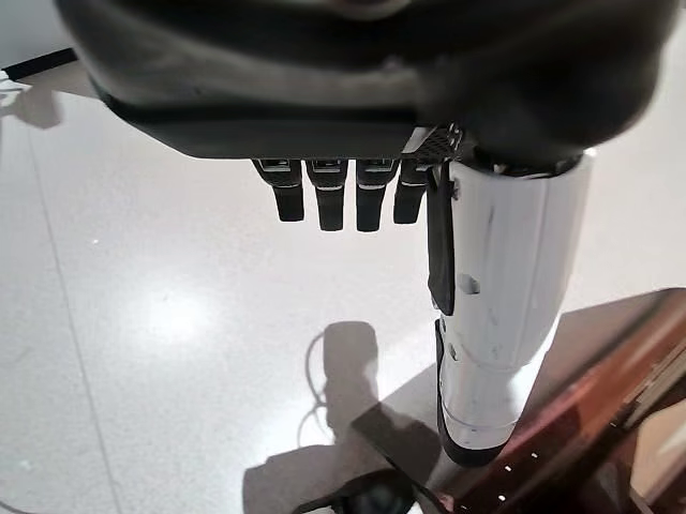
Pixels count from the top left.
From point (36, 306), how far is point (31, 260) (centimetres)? 8.8 centimetres.
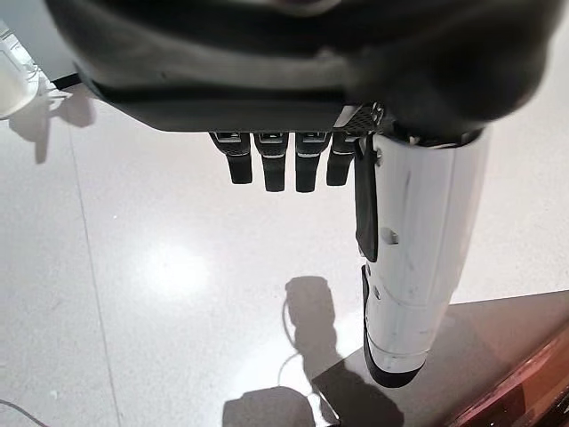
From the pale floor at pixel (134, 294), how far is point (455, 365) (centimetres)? 57.0 centimetres.
